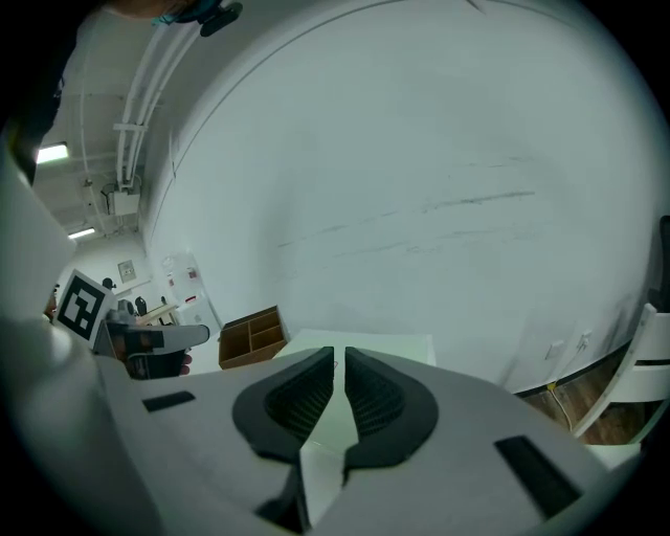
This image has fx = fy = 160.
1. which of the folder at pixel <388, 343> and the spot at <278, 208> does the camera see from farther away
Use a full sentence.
Of the folder at pixel <388, 343> and the spot at <278, 208>, the one farther from the camera is the spot at <278, 208>.
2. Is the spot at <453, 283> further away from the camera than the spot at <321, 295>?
No
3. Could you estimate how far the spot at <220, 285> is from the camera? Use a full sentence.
The distance between the camera and the spot at <220, 285> comes out to 1.07 meters.
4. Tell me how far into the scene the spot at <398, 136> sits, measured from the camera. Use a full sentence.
In this image, the depth of the spot at <398, 136> is roughly 0.41 meters.
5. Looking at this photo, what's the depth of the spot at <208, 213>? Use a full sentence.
Looking through the camera, the spot at <208, 213> is about 0.90 meters away.
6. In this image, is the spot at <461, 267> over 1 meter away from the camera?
No
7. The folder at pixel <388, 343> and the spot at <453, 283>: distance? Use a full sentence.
The estimated distance from the spot at <453, 283> to the folder at pixel <388, 343> is 0.35 meters.
